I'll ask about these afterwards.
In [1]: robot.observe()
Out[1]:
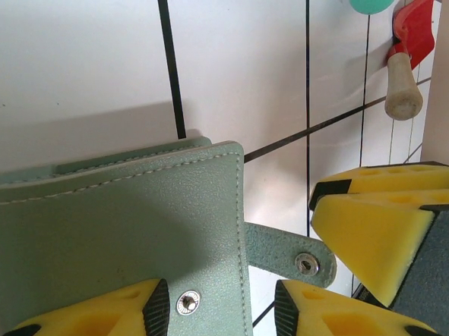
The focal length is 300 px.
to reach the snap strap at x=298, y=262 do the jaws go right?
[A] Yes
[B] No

[A] Yes

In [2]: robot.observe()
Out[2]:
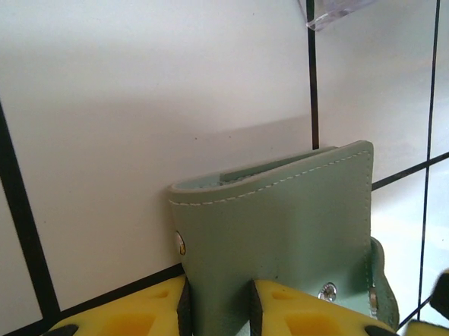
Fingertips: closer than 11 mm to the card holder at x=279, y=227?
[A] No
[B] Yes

[A] No

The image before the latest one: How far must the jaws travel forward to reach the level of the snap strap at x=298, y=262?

17 mm

